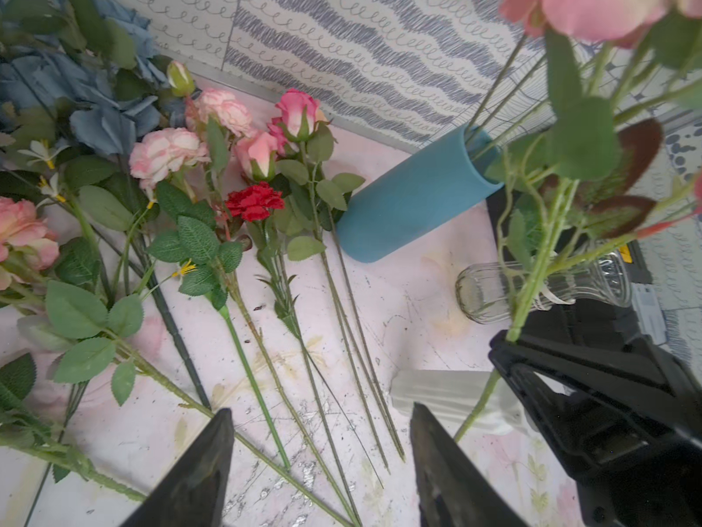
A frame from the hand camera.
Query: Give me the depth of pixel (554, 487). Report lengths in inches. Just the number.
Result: 23.6
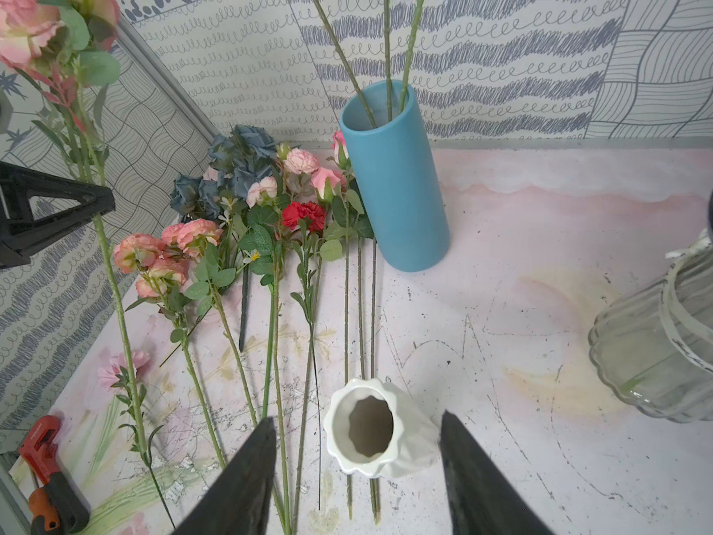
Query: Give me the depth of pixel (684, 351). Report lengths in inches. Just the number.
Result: 7.7
